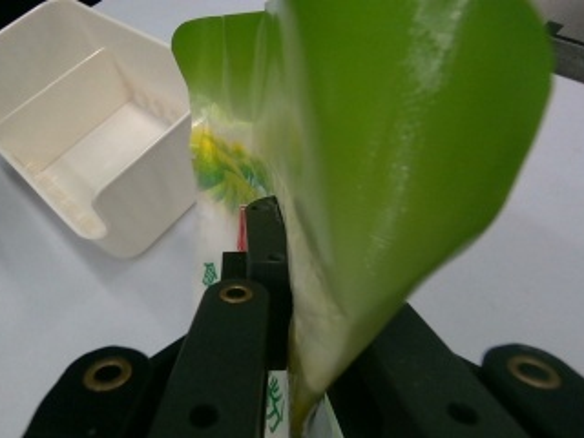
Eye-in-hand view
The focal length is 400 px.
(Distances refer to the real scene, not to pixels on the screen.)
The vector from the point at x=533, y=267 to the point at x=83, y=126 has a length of 0.391 metres.
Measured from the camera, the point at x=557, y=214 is 0.281 metres away.
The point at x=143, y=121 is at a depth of 0.384 metres.
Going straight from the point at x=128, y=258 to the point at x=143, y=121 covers 0.154 metres.
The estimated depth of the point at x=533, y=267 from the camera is 0.263 metres.
